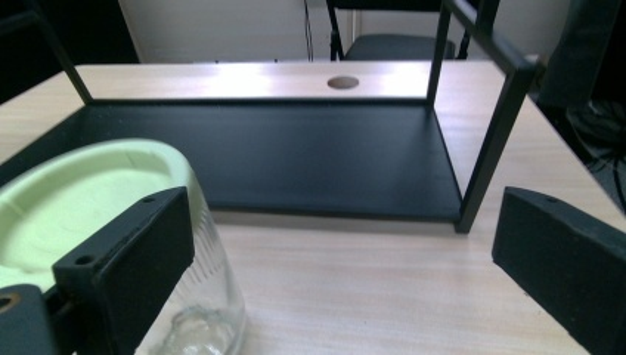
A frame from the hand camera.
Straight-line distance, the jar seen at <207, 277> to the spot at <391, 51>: 1.20 m.
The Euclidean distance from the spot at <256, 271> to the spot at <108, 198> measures 0.14 m.
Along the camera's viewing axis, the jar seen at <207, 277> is 0.14 m out.
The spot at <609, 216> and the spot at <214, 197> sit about 0.34 m from each other.
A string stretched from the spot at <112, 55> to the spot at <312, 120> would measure 1.30 m.
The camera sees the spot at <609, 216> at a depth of 0.27 m.
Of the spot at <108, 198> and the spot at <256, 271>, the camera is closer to the spot at <108, 198>.
